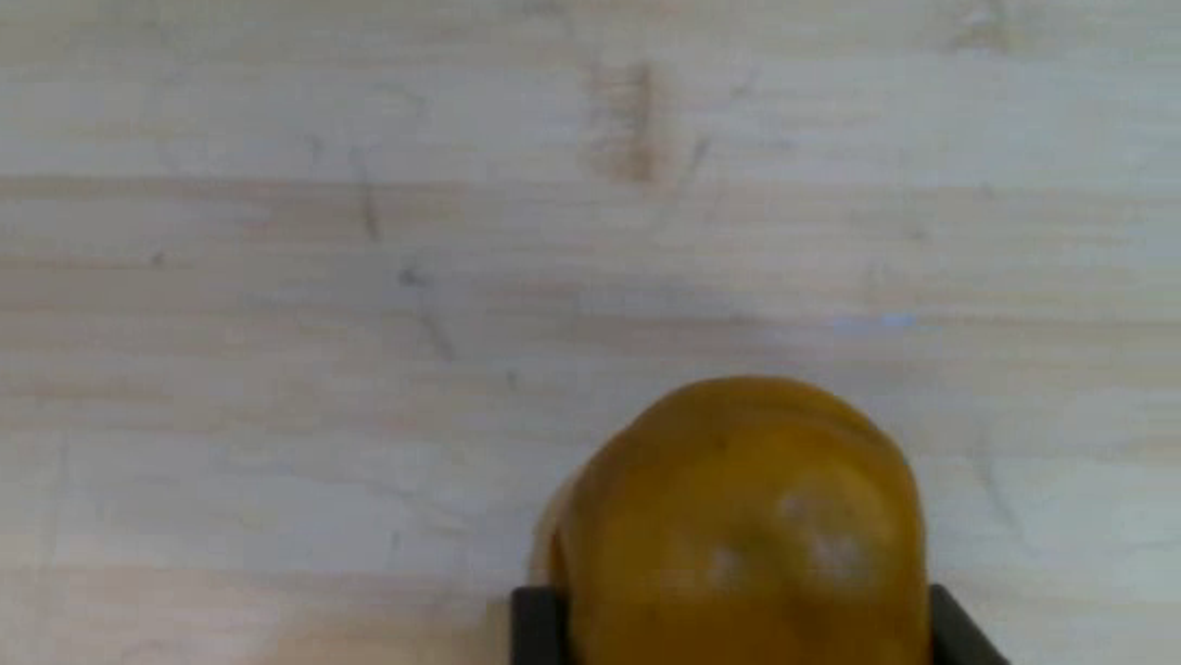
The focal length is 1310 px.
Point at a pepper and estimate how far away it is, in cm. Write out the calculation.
Pixel: (739, 540)
Edges: (569, 641), (928, 608)
Size in the image = √((928 − 569)² + (641 − 608)²) = 361 px
Physical size ≈ 4.5 cm
Depth = focal length × physical size ÷ size in the image = 1310 × 4.5 ÷ 361 = 16.3 cm
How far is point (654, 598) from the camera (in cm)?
16.5
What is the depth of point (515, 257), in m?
0.249
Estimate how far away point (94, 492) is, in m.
0.246
